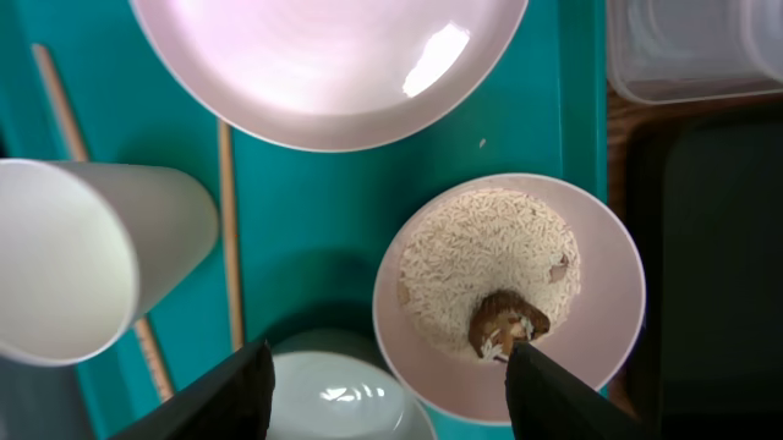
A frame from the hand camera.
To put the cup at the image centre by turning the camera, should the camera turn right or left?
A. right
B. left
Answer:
B. left
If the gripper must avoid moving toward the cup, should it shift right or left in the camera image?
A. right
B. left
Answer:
A. right
